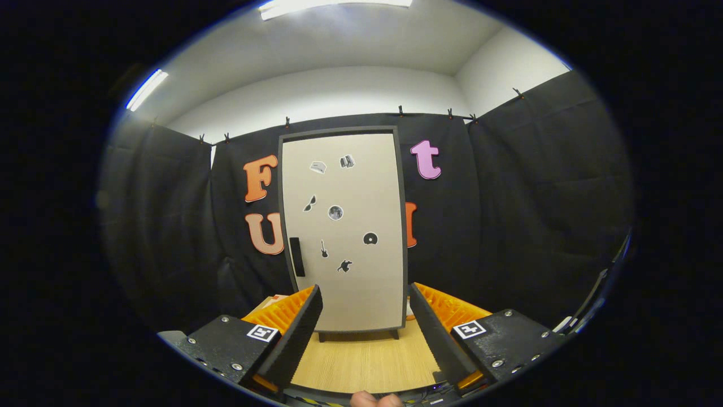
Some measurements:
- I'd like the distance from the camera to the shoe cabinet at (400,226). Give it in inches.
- 19.6 in.
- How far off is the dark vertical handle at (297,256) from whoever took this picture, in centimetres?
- 47.6 cm.
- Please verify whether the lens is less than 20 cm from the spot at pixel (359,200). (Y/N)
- N.
